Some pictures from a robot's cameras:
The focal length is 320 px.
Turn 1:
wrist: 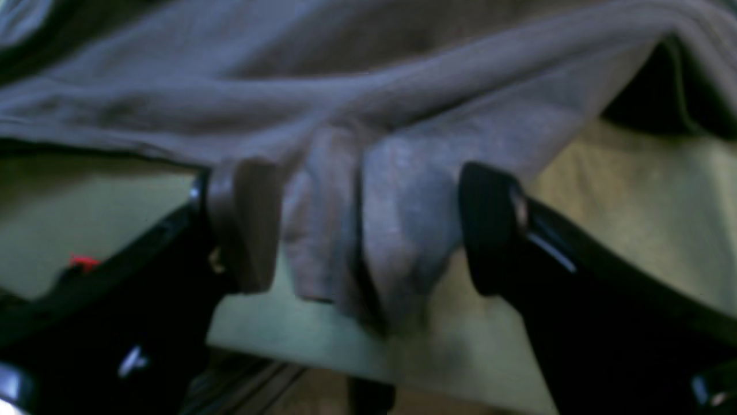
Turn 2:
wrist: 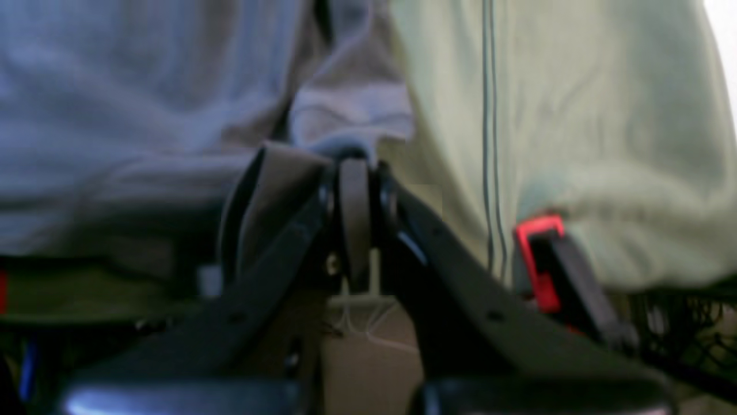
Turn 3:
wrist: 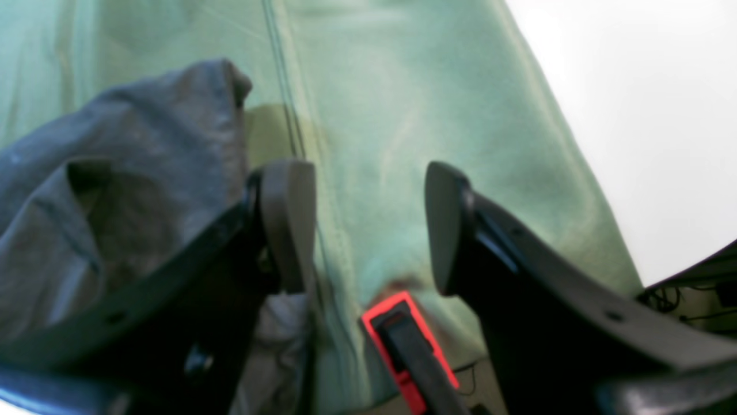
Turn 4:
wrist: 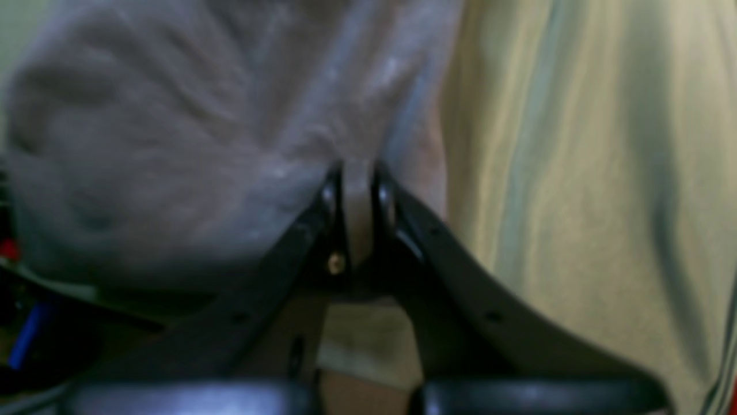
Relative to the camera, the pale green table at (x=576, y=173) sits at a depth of 14 cm.
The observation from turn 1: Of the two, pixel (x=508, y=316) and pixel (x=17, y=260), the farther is pixel (x=17, y=260).
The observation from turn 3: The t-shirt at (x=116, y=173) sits 15 cm from the camera.
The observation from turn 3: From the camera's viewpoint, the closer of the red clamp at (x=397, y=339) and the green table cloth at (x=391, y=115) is the red clamp.
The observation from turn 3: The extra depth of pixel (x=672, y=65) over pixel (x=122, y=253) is 7 cm.
